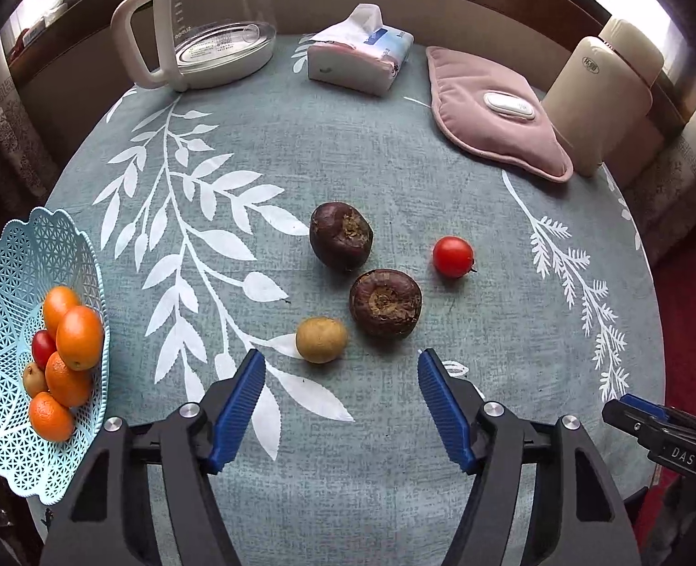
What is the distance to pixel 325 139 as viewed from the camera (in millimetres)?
215

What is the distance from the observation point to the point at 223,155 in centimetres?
20.3

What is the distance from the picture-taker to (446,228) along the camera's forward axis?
0.20 m

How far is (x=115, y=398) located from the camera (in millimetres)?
131

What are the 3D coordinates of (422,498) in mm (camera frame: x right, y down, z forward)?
(47, 133, 134)

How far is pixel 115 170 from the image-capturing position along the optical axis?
18.5cm

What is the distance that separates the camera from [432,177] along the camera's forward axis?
0.701 feet

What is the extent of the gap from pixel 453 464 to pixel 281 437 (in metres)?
0.11

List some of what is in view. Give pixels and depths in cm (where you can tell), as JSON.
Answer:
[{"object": "cream container", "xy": [605, 91]}, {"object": "dark wrinkled fruit", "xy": [385, 302], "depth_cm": 15.5}, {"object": "small tan-green fruit", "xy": [321, 340], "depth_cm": 14.5}, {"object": "kettle", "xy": [196, 31]}, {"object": "red cherry tomato", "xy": [453, 256], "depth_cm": 17.1}, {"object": "blue lattice basket", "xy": [16, 266]}]

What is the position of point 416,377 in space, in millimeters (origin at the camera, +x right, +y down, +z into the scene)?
(42, 57, 162)

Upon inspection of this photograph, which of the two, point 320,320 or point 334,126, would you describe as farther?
point 334,126

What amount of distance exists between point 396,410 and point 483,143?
23.9 cm

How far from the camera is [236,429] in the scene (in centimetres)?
7.5

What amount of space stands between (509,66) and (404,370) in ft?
1.89

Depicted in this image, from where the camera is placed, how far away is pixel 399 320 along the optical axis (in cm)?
15.1

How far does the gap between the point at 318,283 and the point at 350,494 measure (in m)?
0.13

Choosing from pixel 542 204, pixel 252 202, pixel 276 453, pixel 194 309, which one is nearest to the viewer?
pixel 276 453

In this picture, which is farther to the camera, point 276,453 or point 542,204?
point 542,204
